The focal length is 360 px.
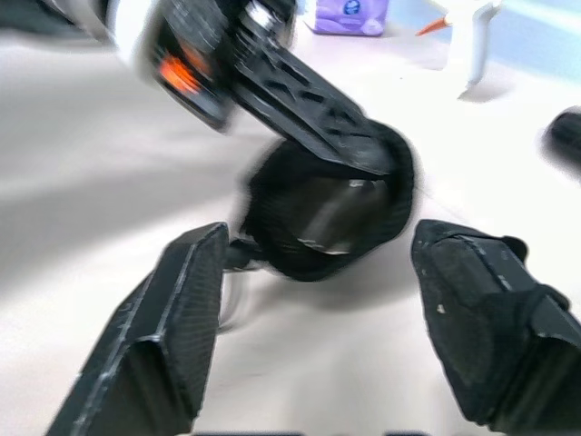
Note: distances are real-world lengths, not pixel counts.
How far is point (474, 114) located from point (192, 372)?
37.3 centimetres

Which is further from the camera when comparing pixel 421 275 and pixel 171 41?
pixel 171 41

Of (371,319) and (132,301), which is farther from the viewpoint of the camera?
(371,319)

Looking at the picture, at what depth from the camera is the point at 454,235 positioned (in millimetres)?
82

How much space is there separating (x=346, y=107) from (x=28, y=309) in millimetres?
177

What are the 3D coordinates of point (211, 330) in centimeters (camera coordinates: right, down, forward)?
(-1.7, 2.5, 8.0)

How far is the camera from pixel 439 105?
0.365m

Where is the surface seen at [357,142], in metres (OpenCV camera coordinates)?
(0.029, -0.030, 0.146)

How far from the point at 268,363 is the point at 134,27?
0.468ft

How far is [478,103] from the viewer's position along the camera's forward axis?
0.371 meters

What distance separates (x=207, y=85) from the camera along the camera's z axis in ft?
0.450

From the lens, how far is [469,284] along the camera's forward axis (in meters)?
0.069

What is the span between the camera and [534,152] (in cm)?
30.2

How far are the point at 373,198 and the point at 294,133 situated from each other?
0.044m

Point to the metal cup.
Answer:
(330, 216)

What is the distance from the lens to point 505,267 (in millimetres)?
68

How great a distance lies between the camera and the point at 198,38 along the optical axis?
114 millimetres

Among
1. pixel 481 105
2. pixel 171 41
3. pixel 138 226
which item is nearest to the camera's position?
pixel 171 41
